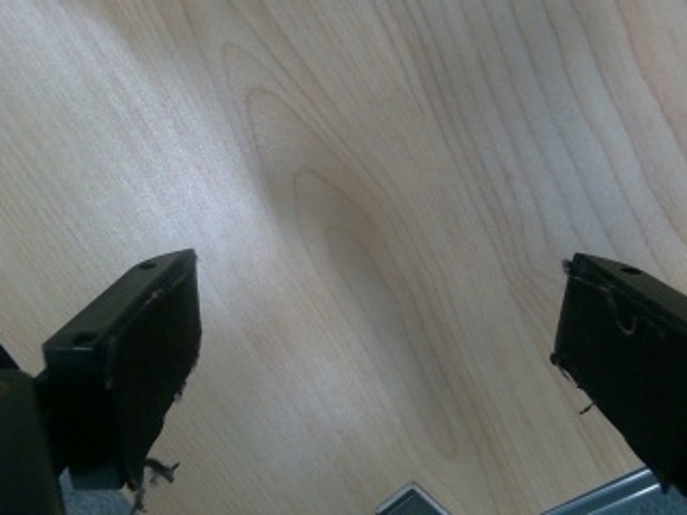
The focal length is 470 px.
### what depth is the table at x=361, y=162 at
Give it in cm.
Around 15.5 centimetres.

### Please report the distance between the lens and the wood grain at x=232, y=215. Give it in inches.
6.2 inches, roughly.

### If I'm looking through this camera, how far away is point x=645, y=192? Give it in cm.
Its depth is about 16.2 centimetres.

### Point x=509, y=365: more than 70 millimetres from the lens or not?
Yes

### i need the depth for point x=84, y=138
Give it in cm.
I'd say 14.9 centimetres.

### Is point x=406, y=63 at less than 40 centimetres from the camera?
Yes

